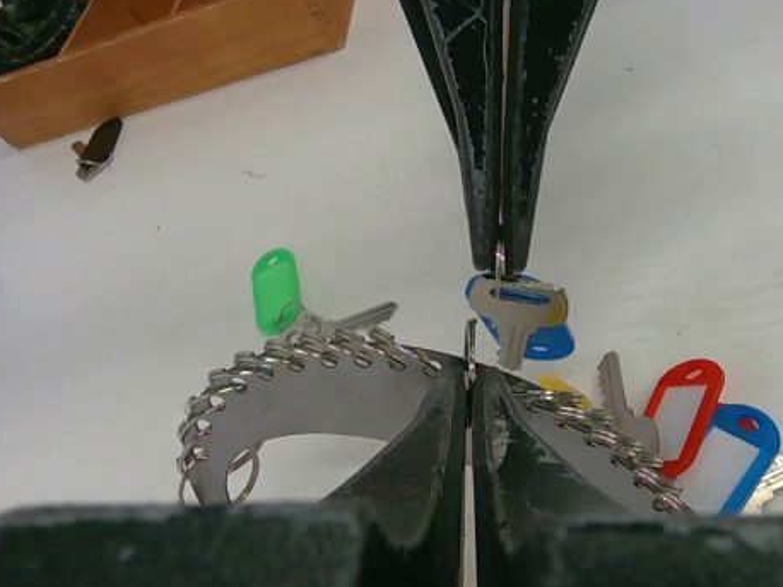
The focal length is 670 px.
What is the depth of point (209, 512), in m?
0.04
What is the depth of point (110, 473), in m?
0.27
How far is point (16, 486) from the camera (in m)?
0.28
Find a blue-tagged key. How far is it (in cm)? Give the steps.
Location: (520, 305)
Endpoints: (486, 325), (568, 302)
Size in pixels = sqrt((568 - 486)**2 + (325 - 302)**2) = 85 px
Actual size ~ 2.0 cm
Depth = focal length * actual size / size in pixels = 670 * 2.0 / 85 = 15.8 cm
